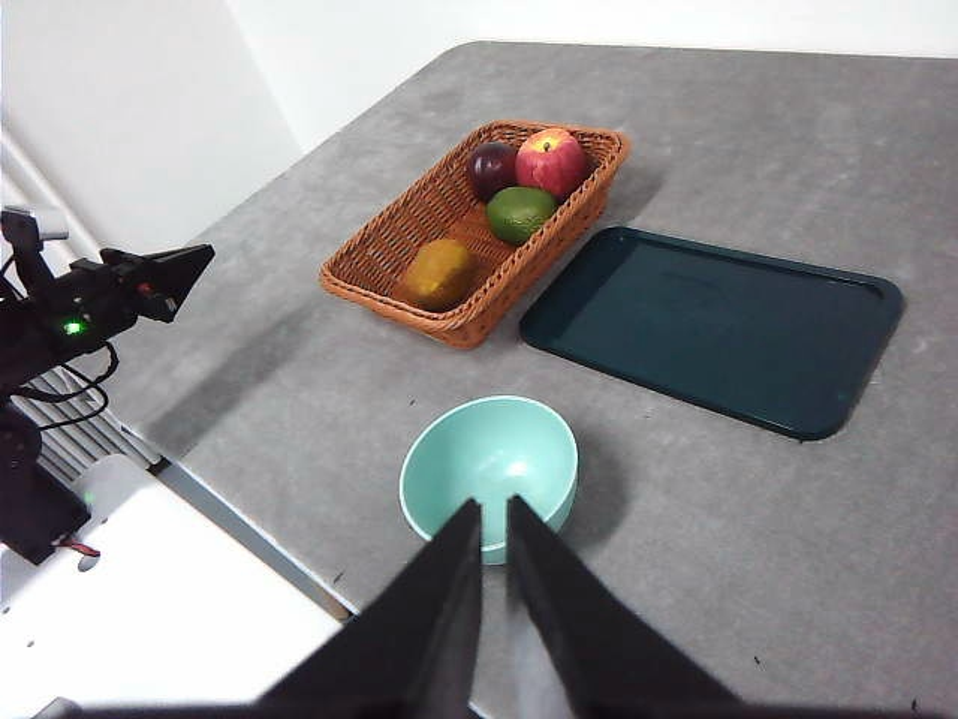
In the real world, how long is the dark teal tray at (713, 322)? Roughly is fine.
27 cm
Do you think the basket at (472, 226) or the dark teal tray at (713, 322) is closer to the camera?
the dark teal tray
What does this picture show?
It shows a robot gripper's view of a grey table with a basket of fruit, a flat dark tray and a light turquoise bowl.
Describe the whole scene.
A grey tabletop holds a brown wicker basket with four pieces of fruit in it, a dark teal tray and an empty light turquoise bowl. Black gripper fingers reach in from the bottom edge, and another black robot arm with a green light is at the left. The wall behind the table is white.
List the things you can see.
A wicker basket, four pieces of fruit, a dark teal tray, a turquoise bowl, a grey table, black gripper fingers and another black robot arm.
